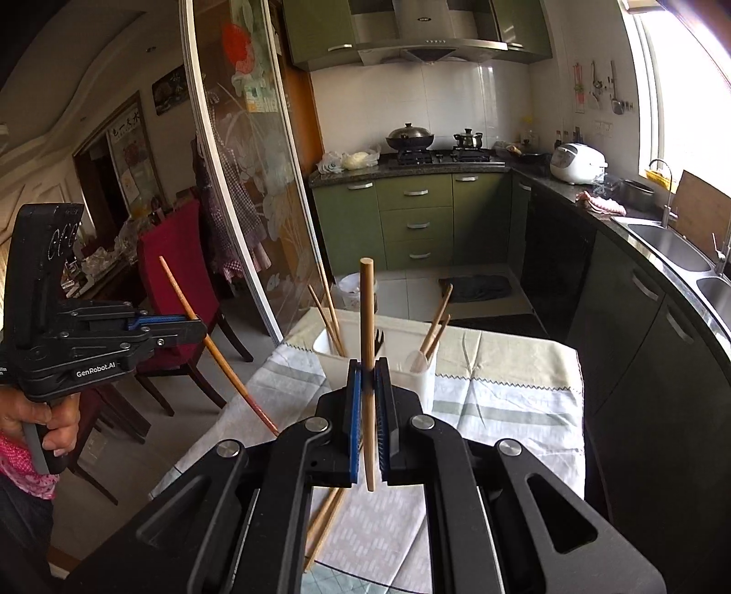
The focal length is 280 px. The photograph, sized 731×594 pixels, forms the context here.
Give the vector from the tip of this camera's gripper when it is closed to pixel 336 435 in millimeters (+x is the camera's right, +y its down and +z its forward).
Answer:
(-9, 5, -50)

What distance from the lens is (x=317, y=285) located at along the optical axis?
1.810 m

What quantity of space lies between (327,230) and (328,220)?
0.239 ft

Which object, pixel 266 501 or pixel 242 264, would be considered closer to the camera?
pixel 266 501

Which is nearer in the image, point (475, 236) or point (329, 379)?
point (329, 379)

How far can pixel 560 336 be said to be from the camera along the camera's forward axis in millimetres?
1121

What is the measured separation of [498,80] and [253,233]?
2.091 meters

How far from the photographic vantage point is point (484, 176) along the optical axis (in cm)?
148.0

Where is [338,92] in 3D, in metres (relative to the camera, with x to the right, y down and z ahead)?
(-0.183, -1.576, 1.690)

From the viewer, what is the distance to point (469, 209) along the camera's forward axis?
1.634 meters

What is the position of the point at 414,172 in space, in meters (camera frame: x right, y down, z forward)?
(0.306, -0.768, 1.532)

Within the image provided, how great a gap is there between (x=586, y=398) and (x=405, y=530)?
1063 mm

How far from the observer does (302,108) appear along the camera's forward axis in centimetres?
160.7

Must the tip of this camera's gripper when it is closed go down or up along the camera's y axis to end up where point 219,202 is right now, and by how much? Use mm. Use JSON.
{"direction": "up", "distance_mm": 369}

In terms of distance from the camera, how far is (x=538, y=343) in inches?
18.34

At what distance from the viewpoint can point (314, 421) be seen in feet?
0.266

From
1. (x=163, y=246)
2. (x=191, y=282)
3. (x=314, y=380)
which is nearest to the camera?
(x=314, y=380)

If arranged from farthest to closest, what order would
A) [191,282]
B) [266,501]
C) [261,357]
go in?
[261,357] → [191,282] → [266,501]

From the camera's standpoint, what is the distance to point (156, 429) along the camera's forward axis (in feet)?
3.940

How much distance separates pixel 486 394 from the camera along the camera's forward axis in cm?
40.8

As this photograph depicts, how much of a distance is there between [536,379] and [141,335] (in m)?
0.527

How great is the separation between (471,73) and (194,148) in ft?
6.393

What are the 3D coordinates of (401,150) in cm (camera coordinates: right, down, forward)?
(25.4, -100.6, 166.7)

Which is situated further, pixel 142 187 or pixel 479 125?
pixel 142 187

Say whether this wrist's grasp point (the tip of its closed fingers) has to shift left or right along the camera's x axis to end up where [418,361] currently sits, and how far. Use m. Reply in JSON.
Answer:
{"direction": "right", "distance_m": 0.058}

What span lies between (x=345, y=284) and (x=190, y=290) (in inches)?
37.29

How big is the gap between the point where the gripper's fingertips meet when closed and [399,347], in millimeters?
223
